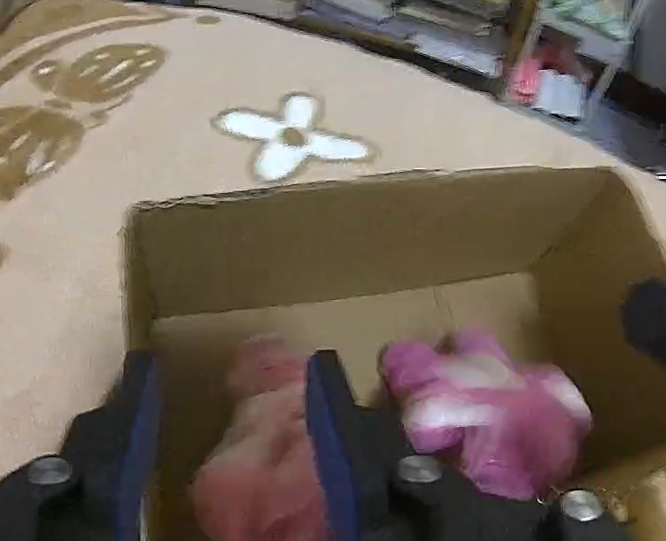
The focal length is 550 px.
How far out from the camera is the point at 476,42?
41.24 inches

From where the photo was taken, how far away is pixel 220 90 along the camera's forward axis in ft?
1.331

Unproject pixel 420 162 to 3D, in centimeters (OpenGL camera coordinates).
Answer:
(6.7, 7.9, -40.2)

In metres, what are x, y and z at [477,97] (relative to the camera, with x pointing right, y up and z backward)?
(0.138, 0.154, -0.475)

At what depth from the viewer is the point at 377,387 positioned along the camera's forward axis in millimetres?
289

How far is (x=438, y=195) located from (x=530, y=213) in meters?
0.070

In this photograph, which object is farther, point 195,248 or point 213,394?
point 213,394

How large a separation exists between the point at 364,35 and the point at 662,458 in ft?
3.324

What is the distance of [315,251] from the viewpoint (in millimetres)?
251

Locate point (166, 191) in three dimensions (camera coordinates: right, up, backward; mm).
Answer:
(-107, 51, -339)

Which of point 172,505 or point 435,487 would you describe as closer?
point 435,487

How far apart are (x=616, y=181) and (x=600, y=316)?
0.245ft

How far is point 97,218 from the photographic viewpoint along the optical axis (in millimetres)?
317

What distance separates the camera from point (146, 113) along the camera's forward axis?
0.376 m

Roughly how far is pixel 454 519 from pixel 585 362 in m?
0.263

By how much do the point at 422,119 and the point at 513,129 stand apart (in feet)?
0.297

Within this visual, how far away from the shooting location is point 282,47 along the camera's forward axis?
0.458 meters

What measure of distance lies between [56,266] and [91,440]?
24.6 cm

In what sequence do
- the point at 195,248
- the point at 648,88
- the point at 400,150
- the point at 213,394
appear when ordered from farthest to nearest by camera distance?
1. the point at 648,88
2. the point at 400,150
3. the point at 213,394
4. the point at 195,248

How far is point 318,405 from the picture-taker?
105 mm

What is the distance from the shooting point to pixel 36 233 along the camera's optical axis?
0.993ft

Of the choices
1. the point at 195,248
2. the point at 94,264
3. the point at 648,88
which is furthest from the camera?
the point at 648,88

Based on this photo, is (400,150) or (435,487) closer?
(435,487)
